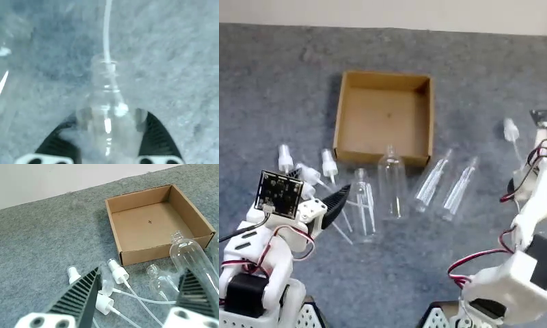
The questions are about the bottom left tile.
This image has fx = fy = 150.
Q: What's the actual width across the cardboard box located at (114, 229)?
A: 15.1 centimetres
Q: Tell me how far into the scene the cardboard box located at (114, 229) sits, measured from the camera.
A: 26.7 centimetres
